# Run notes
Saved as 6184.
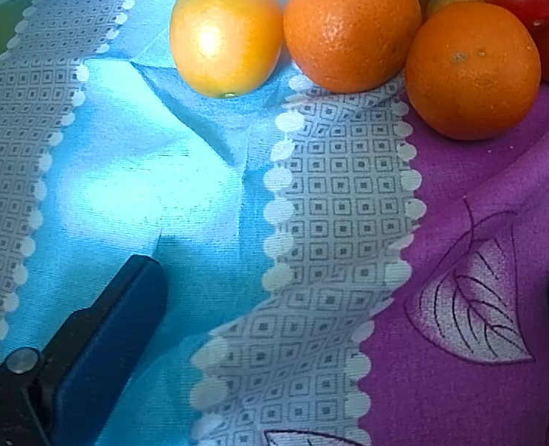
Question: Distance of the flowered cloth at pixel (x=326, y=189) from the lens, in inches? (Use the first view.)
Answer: 5 inches.

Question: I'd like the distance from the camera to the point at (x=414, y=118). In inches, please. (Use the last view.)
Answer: 5 inches.

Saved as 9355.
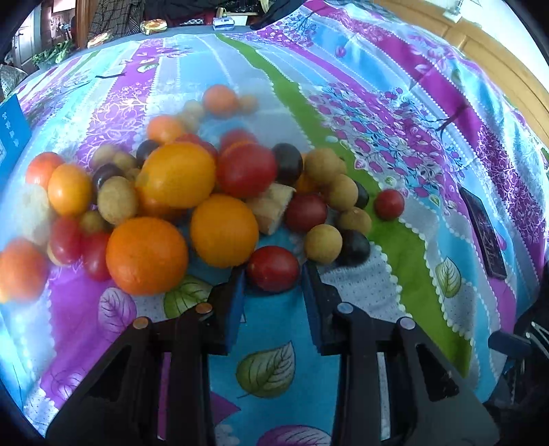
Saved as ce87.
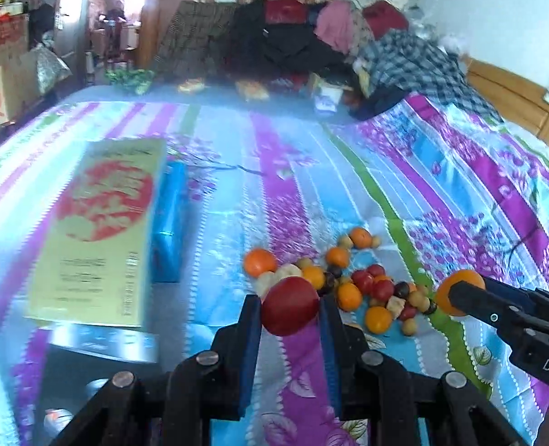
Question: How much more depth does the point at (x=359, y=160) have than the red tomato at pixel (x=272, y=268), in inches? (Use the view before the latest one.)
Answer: 4 inches.

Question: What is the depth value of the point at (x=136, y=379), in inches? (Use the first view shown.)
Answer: 4 inches.

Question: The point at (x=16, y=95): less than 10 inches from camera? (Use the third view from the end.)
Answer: Yep.

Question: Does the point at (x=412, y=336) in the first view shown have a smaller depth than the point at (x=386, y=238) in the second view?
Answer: Yep.

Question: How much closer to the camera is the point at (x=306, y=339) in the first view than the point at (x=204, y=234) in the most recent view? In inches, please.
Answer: 13 inches.

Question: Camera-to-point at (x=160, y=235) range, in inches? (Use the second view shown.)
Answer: 3 inches.

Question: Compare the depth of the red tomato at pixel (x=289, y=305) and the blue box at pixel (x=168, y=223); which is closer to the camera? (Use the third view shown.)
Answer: The red tomato.

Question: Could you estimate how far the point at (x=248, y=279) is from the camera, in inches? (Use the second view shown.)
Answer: 4 inches.

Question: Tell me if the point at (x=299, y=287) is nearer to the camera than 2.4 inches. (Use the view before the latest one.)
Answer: Nope.

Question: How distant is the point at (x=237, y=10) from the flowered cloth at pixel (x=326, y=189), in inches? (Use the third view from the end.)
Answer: 2 inches.

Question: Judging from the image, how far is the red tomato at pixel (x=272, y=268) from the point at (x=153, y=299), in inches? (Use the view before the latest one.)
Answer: 3 inches.

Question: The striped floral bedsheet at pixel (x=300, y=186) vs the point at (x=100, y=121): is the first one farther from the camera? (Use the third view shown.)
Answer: Nope.

